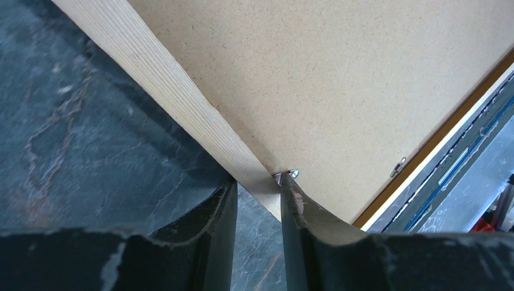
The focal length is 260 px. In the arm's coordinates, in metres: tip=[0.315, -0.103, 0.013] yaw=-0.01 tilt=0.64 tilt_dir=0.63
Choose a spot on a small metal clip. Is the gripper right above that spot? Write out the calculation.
Small metal clip: at (399, 168)
Spot straight below the gripper: (257, 179)
Error right in the picture ≈ 0.160 m
Error up in the picture ≈ -0.053 m, ignoring height (the point only appears above the landing spot because of the viewpoint)
Picture right, in the arm's axes = (cos(yaw), sin(yaw)) = (cos(-0.01), sin(-0.01)) = (1.000, -0.010)
Picture up, in the arm's axes = (-sin(yaw), cos(yaw)) = (0.010, 1.000)
Move = error right * picture right + error up * picture up = 0.160 * (1.000, -0.010) + (-0.053) * (0.010, 1.000) = (0.159, -0.055) m
Goal = tip + move = (0.315, -0.103) + (0.159, -0.055) = (0.474, -0.158) m
Distance to move = sqrt(0.159^2 + (-0.055)^2) = 0.168 m
Lined up (within 0.02 m)? 0.168 >= 0.02, so no
